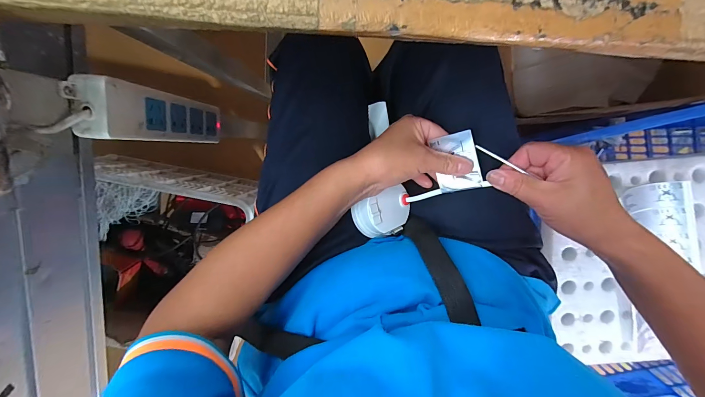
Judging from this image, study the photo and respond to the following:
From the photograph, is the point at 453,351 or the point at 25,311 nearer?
the point at 453,351

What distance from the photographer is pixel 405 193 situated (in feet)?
1.141

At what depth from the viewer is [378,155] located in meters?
0.272

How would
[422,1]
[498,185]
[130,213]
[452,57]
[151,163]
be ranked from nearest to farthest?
[422,1], [498,185], [452,57], [130,213], [151,163]

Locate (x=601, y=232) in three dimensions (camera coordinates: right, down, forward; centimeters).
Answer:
(19.0, 2.6, 23.6)

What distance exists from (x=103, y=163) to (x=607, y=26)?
100.6 cm

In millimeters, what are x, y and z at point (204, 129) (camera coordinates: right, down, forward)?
(-212, -99, 444)

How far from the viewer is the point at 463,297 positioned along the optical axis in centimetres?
25.9

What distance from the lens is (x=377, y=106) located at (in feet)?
1.225

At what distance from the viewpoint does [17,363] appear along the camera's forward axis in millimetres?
275

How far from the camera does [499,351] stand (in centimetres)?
19.6

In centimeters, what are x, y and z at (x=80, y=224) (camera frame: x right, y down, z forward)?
(-29.4, 2.8, 33.4)

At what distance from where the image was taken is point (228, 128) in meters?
0.851

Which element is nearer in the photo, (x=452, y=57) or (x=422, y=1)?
(x=422, y=1)

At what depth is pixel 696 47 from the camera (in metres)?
0.178

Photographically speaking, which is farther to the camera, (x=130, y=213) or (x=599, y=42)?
(x=130, y=213)

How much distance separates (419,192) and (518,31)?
7.46 inches

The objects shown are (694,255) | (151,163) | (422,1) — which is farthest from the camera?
(151,163)

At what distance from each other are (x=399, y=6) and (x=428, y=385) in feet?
0.701

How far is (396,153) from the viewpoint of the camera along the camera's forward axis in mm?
272

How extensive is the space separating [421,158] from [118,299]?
34.13 inches

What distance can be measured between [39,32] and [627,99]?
1149 mm

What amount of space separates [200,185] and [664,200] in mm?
937
